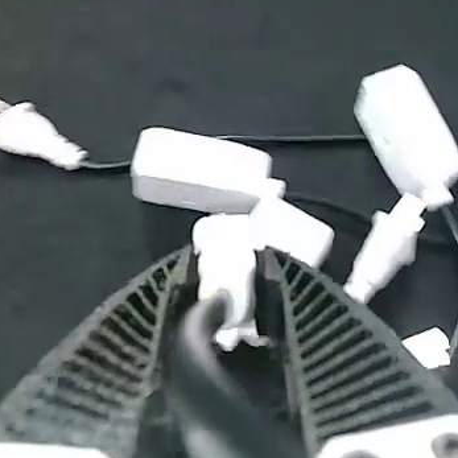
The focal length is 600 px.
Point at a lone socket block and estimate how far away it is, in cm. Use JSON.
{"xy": [197, 170], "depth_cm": 22.2}
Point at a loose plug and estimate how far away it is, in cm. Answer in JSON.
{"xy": [12, 124], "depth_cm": 25.1}
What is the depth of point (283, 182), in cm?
22.8
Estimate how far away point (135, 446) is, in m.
0.079
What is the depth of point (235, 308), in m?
0.125
